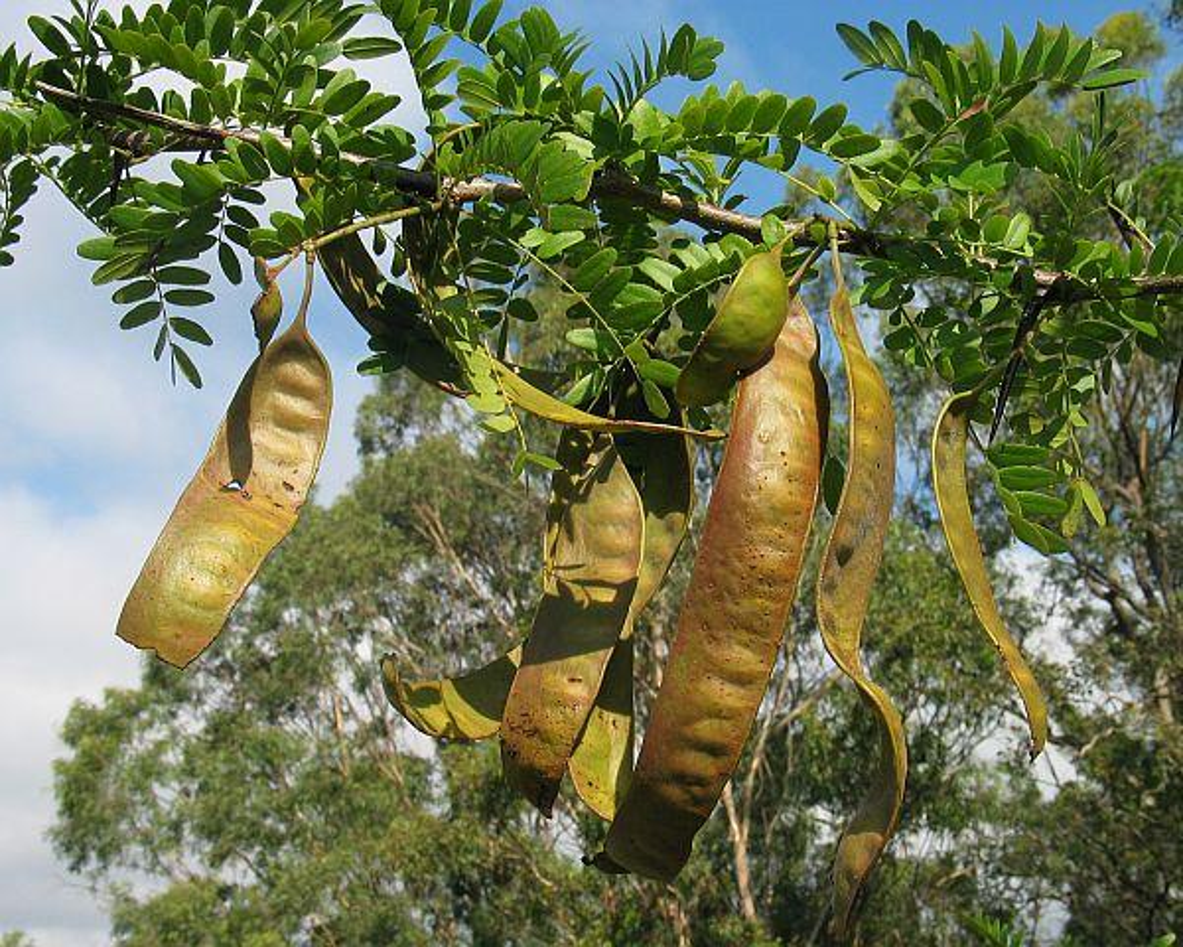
Question: Depth estimate for the yellow seed pod at (852, 596), please. Roughly is fine.
Answer: 666 mm.

Question: The yellow seed pod at (852, 596) — real length? Roughly is fine.
Answer: 220 mm.

